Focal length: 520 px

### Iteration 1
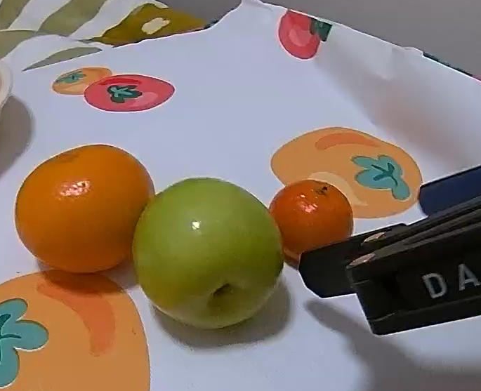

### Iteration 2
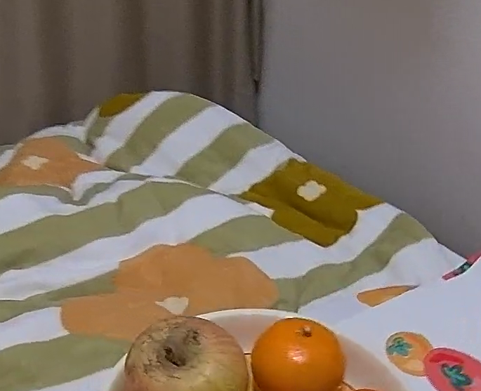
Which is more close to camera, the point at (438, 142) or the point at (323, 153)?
the point at (438, 142)

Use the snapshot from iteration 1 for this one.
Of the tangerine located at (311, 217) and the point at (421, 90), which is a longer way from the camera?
the point at (421, 90)

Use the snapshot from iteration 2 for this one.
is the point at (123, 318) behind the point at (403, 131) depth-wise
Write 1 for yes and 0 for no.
0

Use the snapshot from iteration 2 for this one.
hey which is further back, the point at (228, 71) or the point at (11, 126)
the point at (228, 71)

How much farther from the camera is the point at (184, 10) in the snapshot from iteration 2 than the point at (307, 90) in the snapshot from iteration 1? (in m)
0.988 m

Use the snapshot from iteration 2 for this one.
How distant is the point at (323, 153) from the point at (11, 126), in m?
0.787 m

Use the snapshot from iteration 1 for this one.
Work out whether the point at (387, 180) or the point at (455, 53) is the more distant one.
the point at (455, 53)

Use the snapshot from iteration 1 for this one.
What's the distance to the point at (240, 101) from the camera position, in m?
0.350 m

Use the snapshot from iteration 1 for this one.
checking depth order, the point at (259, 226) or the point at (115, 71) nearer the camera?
the point at (259, 226)

